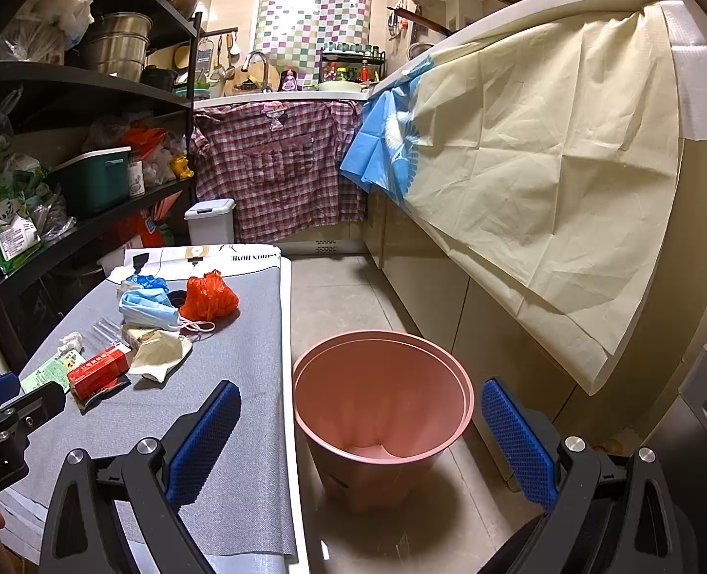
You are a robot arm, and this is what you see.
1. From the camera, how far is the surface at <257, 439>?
23.9 centimeters
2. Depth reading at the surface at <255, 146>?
118.1 centimeters
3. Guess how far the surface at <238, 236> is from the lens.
132.2 centimeters
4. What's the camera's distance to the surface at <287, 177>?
127.5 centimeters
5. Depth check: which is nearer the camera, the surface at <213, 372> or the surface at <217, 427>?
the surface at <217, 427>
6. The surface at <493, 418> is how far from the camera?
9.4 centimeters
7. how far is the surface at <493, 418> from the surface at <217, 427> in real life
9.8 centimeters
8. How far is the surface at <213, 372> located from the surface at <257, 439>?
12.7 centimeters
